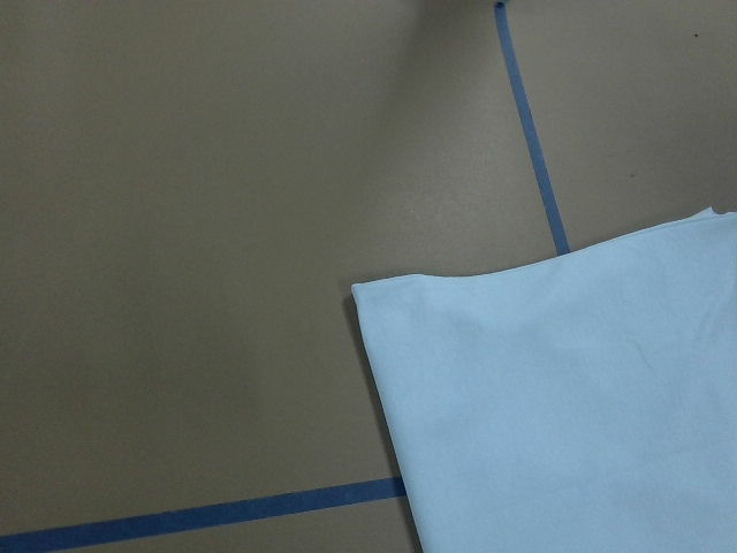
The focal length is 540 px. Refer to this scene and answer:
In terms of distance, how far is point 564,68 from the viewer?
417 millimetres

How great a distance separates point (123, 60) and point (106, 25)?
31 mm

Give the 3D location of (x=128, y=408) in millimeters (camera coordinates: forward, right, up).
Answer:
(280, -126, -67)

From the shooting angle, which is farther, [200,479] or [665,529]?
[665,529]

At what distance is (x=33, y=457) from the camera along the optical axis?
264mm

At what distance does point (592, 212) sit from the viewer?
376 millimetres

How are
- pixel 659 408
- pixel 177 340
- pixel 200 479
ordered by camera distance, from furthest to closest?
pixel 659 408, pixel 177 340, pixel 200 479

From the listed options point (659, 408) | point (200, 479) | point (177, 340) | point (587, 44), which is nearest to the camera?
point (200, 479)

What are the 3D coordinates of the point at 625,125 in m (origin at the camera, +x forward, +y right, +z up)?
(0.408, 0.196, 0.118)

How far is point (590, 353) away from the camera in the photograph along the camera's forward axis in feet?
1.10

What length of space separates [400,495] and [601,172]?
0.875 ft

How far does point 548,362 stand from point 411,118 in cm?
18.8

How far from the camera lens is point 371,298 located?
319 millimetres

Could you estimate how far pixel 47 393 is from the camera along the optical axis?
10.84 inches

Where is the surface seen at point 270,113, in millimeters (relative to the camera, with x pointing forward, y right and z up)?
(356, -66, 110)

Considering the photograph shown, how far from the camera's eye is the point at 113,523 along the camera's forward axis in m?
0.26

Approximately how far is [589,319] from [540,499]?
117 millimetres

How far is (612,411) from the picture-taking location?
1.062 ft

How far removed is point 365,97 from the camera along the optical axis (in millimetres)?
374

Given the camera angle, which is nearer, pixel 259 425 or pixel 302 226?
pixel 259 425

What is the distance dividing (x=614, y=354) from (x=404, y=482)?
0.16m

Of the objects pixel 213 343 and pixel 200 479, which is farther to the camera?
pixel 213 343

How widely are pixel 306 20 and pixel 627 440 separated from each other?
13.91 inches
